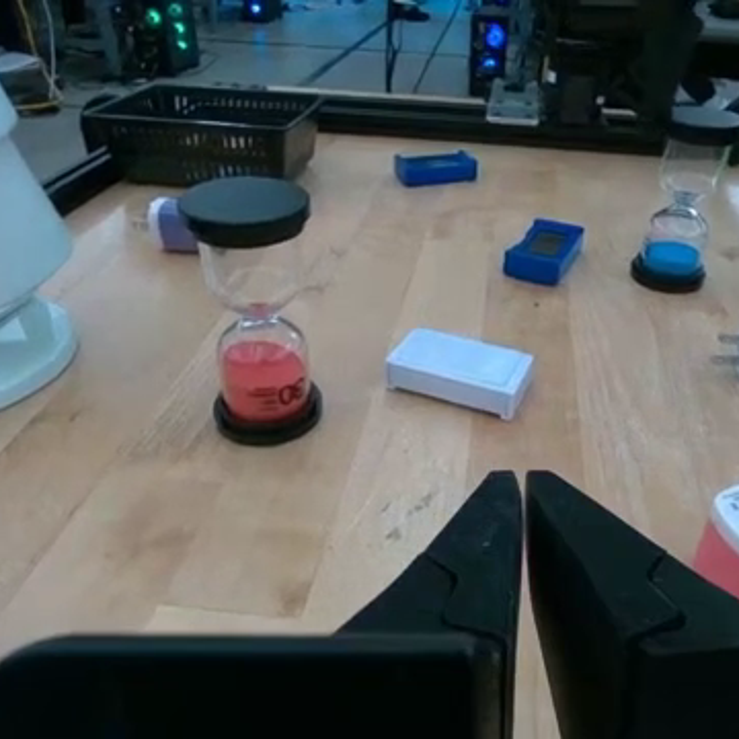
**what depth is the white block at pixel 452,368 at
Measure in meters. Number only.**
0.297

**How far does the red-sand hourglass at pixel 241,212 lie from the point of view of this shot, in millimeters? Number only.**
224

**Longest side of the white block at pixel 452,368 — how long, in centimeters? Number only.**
6.3

